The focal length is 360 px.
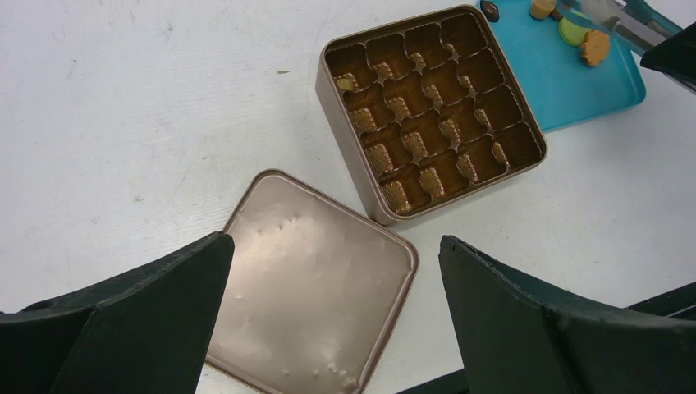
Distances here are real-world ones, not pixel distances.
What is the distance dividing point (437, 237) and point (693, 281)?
323 mm

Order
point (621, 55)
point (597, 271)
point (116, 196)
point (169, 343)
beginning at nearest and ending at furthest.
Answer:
point (169, 343), point (116, 196), point (597, 271), point (621, 55)

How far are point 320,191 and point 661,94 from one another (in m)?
0.469

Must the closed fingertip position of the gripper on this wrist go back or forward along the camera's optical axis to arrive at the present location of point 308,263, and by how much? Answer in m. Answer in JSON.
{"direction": "forward", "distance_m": 0.196}

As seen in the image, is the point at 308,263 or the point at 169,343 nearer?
the point at 169,343

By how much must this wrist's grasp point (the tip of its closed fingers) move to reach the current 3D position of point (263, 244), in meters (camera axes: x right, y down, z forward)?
(-0.075, 0.024, 0.193)

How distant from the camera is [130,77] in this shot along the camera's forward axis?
1.155 feet

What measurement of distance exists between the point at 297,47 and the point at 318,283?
25.4cm

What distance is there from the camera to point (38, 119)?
0.331m

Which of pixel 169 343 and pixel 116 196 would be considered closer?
pixel 169 343

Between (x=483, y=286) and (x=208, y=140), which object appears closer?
(x=483, y=286)

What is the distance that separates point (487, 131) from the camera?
1.203 ft

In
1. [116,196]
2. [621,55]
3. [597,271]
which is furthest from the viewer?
[621,55]

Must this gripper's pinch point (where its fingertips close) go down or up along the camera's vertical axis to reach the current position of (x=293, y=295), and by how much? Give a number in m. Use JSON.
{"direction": "down", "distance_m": 0.073}

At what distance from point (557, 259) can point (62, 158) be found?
0.516 meters

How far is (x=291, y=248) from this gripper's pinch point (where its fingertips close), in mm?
204

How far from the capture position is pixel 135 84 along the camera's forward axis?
1.154ft

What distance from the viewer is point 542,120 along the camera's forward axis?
420mm

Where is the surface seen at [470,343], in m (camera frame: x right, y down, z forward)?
(0.039, 0.045, 0.111)

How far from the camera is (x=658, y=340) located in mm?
45

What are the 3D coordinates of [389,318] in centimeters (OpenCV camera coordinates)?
(4.3, 11.5, 34.8)

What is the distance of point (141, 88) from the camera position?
35.2 cm

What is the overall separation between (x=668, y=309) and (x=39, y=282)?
2.136 feet

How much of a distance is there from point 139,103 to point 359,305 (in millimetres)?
295

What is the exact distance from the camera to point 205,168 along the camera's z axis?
1.144ft

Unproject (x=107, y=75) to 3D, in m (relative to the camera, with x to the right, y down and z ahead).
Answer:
(-0.237, -0.126, 0.349)

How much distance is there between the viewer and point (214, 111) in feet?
1.182
